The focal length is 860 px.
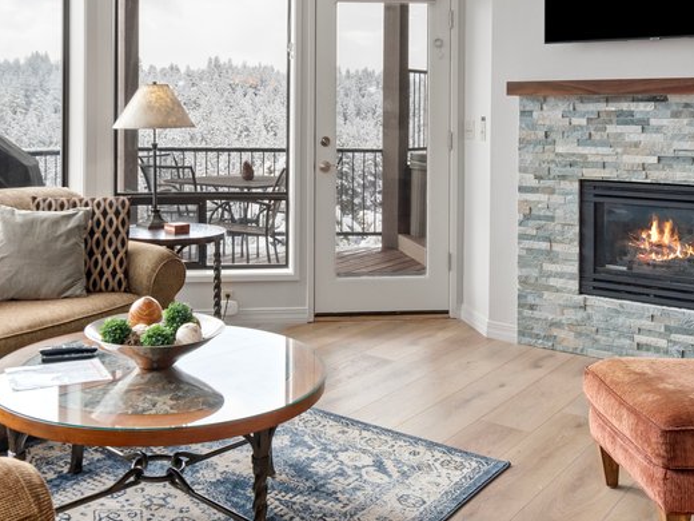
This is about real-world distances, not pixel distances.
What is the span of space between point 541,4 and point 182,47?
2049mm

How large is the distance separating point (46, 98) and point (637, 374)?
3.35 meters

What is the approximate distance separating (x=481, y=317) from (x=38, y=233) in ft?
8.72

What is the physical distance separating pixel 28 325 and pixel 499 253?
2.76 metres

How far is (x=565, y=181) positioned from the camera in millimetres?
4771

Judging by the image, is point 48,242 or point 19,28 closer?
point 48,242

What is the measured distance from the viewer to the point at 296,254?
524cm

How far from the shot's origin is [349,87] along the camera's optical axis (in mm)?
5207

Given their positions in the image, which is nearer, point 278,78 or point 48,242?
point 48,242

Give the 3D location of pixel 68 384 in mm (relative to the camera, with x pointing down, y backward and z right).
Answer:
(349, -2409, -798)

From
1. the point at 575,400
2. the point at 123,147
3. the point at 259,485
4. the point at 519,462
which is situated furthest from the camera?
the point at 123,147

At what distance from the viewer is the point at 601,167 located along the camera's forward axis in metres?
4.66

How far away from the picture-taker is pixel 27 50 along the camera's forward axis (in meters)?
4.44

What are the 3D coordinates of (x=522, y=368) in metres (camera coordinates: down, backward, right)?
(0.53, -4.50, 0.86)

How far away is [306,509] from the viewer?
2787mm

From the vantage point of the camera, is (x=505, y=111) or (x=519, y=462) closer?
(x=519, y=462)

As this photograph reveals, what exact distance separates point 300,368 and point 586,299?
2.57m

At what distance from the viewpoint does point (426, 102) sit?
5290mm

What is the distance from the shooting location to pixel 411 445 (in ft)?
11.0

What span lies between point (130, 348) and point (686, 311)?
314cm

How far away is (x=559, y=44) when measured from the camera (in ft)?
15.4

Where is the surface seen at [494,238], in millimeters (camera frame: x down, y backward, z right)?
(-138, -5022, 818)

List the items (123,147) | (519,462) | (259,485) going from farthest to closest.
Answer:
1. (123,147)
2. (519,462)
3. (259,485)
